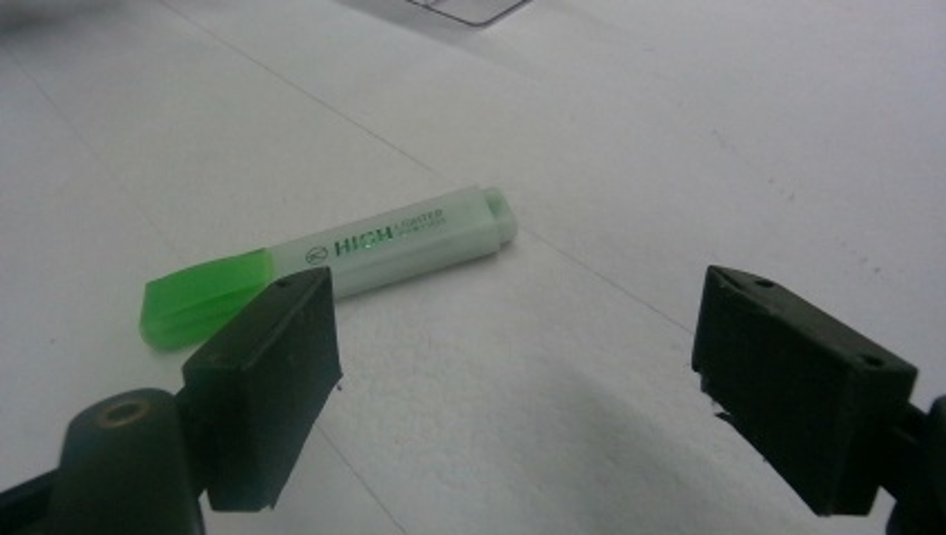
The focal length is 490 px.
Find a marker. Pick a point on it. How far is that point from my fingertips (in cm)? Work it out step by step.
Where the fingertips would meet: pixel (510, 295), depth ≈ 11.2 cm
Marker: pixel (431, 235), depth ≈ 15.6 cm
Forward = object depth - fingertip depth = 15.6 - 11.2 = 4.4 cm
Right of the fingertips ≈ -2.2 cm
Down from the fingertips ≈ -1.7 cm
Distance = √(forward² + right² + down²) = √(4.4² + (-2.2)² + (-1.7)²) = 5.2 cm
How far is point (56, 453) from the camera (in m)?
0.138
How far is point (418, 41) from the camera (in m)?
0.262
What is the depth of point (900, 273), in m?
0.149
